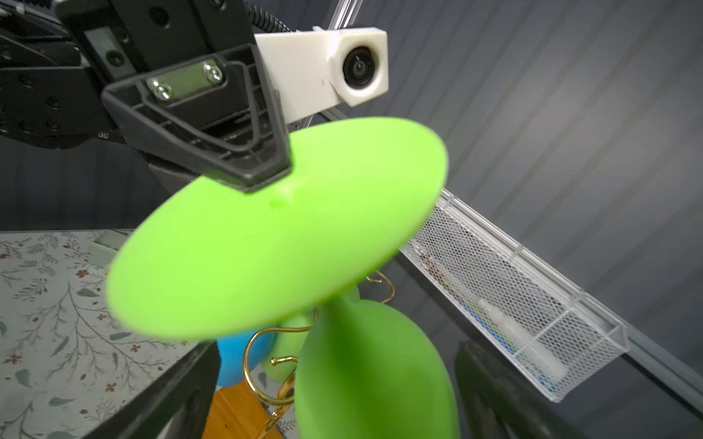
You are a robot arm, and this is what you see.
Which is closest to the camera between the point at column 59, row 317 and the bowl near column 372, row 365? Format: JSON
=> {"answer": "bowl near column 372, row 365"}
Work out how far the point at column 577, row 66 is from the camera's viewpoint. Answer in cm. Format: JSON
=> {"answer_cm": 39.9}
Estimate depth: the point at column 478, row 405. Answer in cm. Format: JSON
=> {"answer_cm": 8.1}
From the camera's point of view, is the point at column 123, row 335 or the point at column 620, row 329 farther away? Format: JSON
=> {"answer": "point at column 123, row 335"}
